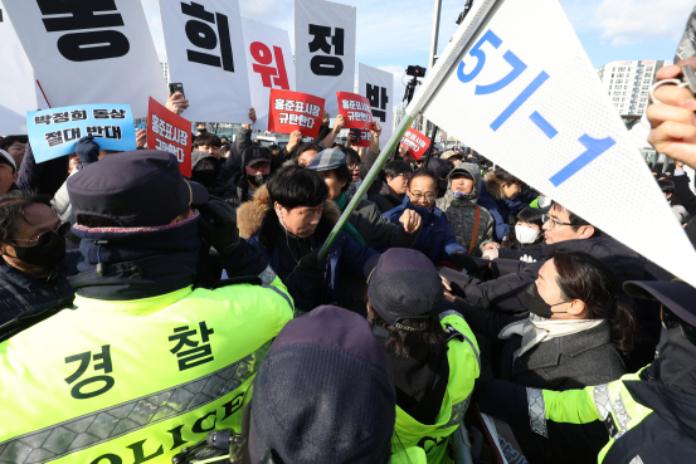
<question>Distance from the eyeglasses at (49, 234) to the black face mask at (43, 253) (millimeters)?</question>
<answer>approx 46 mm</answer>
<question>Can you see whether the scarf at (544, 330) or the black gloves at (219, 225) is farther from the camera?</question>
<answer>Probably the scarf.</answer>
